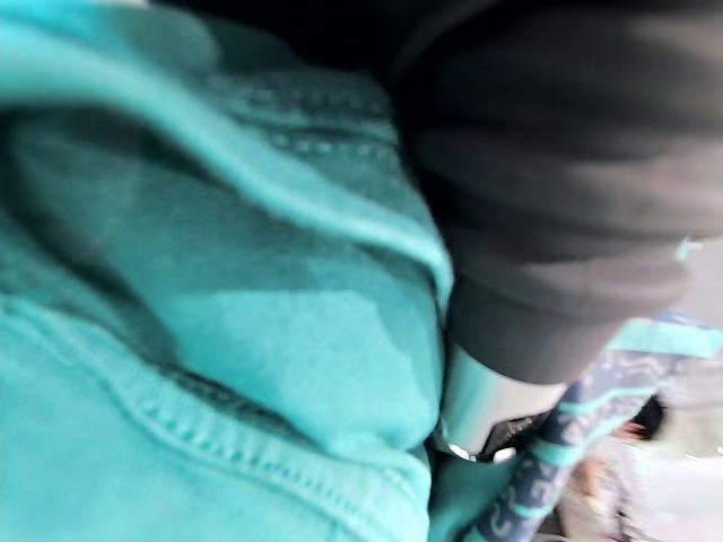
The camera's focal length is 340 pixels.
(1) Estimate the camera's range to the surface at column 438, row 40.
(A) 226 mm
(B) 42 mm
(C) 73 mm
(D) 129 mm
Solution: C
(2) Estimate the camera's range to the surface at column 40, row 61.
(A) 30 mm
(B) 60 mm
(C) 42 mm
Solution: B
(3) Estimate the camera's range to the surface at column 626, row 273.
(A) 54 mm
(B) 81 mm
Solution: B
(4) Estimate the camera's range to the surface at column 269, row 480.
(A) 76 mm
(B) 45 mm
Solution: A
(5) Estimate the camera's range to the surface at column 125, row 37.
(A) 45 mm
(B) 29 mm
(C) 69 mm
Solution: C
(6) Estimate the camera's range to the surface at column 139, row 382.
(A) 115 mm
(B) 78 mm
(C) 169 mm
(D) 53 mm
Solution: B
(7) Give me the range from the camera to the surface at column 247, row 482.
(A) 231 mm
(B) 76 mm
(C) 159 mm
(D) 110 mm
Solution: B
